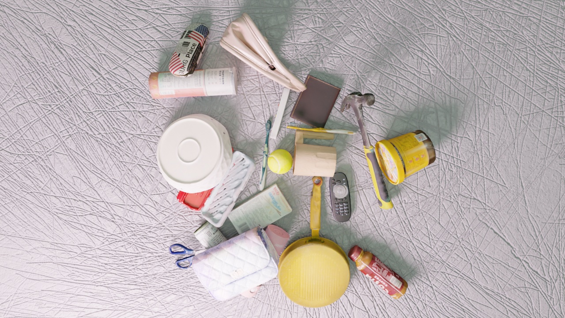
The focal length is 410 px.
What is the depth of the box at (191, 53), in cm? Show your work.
Edge pixels: (201, 23), (177, 76)
Physical size ≈ 14.7 cm
Size in pixels = √((201 - 177)² + (76 - 23)²) = 58 px
Depth = focal length × physical size / size in pixels = 410 × 14.7 / 58 = 103.9 cm
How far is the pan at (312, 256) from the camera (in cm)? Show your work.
Edge pixels: (312, 178), (347, 287)
Physical size ≈ 30.5 cm
Size in pixels = √((347 - 312)² + (287 - 178)²) = 114 px
Depth = focal length × physical size / size in pixels = 410 × 30.5 / 114 = 109.7 cm
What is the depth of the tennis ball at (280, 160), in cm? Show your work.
Edge pixels: (267, 161), (292, 161)
Physical size ≈ 6.6 cm
Size in pixels = 292 - 267 = 25 px
Depth = focal length × physical size / size in pixels = 410 × 6.6 / 25 = 108.2 cm
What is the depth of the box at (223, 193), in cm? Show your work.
Edge pixels: (248, 156), (207, 221)
Physical size ≈ 20.1 cm
Size in pixels = √((248 - 207)² + (221 - 156)²) = 77 px
Depth = focal length × physical size / size in pixels = 410 × 20.1 / 77 = 107.0 cm
